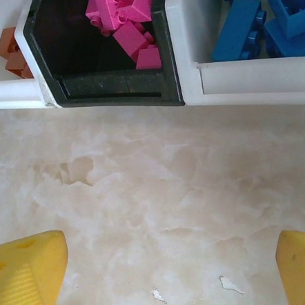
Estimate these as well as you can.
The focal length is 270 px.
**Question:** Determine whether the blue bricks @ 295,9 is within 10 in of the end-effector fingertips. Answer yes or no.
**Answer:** yes

